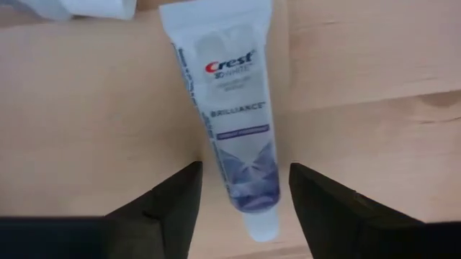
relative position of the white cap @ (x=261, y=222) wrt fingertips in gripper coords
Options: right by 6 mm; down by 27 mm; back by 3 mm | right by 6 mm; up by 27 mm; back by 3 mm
right by 6 mm; down by 27 mm; back by 3 mm
